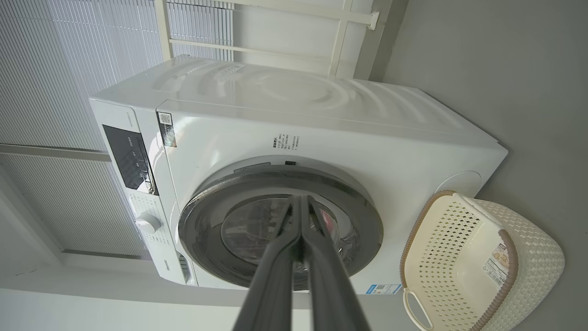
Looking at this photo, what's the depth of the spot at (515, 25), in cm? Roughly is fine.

45 centimeters

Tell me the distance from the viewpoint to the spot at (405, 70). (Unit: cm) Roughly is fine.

88 centimeters

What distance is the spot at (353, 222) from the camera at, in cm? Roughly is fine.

49 centimeters

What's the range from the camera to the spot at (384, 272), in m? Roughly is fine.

0.66 meters

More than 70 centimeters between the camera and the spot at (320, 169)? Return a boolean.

false

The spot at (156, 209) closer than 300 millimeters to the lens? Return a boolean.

false

